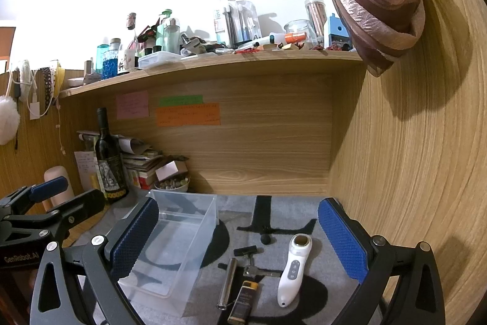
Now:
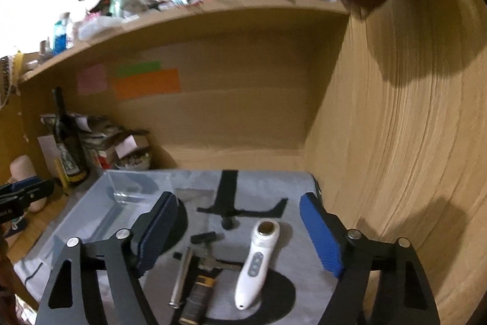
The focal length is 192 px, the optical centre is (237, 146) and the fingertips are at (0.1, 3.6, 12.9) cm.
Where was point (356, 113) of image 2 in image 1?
[373, 143]
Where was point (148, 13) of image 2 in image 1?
[207, 55]
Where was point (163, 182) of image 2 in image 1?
[204, 204]
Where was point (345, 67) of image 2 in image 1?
[365, 105]
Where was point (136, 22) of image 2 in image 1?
[195, 61]
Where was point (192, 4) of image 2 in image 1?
[245, 51]
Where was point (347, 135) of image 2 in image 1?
[367, 162]
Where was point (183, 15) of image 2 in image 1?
[239, 60]
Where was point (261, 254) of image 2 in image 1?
[298, 262]
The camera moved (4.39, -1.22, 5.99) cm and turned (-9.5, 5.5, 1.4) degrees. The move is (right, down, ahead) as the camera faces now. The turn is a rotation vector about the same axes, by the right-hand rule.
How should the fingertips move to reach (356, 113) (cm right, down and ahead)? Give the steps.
Same point in image 1: (373, 143)
Lens distortion: too large to triangulate
Estimated depth ≈ 21.7 cm
Right of the camera ≈ 15.9 cm
Down from the camera ≈ -4.4 cm
From the fingertips = (right, down, depth) − fingertips = (15.9, -4.4, 21.7) − (0.1, 3.6, 12.9) = (15.8, -8.0, 8.8) cm
Would the fingertips close on that exact spot? no
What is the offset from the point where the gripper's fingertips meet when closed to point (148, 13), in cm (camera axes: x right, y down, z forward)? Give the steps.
Same point in image 1: (207, 55)
Lens distortion: too large to triangulate
Estimated depth ≈ 19.9 cm
Right of the camera ≈ -12.5 cm
Down from the camera ≈ -18.7 cm
From the fingertips = (right, down, depth) − fingertips = (-12.5, -18.7, 19.9) − (0.1, 3.6, 12.9) = (-12.6, -22.3, 7.0) cm
Would the fingertips close on that exact spot? no
